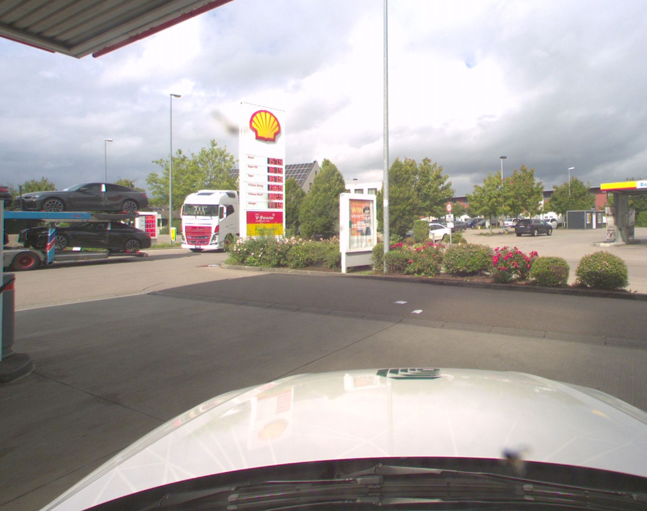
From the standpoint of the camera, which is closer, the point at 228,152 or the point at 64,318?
the point at 64,318

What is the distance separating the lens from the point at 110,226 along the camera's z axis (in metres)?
20.5

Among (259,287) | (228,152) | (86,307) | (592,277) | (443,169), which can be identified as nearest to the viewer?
(592,277)

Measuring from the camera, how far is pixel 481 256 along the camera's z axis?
9.69 metres

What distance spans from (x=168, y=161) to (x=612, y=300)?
253 feet

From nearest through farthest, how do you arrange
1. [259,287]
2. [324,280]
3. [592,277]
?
[592,277]
[259,287]
[324,280]

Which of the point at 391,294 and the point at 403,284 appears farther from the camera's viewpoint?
the point at 403,284

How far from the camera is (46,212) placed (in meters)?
18.1

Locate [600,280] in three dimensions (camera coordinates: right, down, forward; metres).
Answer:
(5.94, 0.58, 7.40)

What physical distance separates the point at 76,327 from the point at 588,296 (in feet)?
30.2

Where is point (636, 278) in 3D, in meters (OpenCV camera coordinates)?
(8.99, 0.74, 9.75)

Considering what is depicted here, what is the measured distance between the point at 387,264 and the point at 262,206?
27.9 ft

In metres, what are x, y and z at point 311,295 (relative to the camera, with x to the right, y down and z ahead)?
(-0.19, 0.87, 9.09)

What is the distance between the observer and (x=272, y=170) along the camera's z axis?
18.6 m

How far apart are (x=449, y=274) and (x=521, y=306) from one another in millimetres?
3627

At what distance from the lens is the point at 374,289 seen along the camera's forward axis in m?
9.48

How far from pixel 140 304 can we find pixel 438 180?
2474cm

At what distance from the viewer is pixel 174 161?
73.8m

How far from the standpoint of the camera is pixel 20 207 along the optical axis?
18302mm

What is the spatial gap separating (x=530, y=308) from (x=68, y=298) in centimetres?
1033

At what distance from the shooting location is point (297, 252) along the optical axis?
1423 cm

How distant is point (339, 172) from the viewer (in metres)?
34.0

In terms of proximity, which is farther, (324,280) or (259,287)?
(324,280)
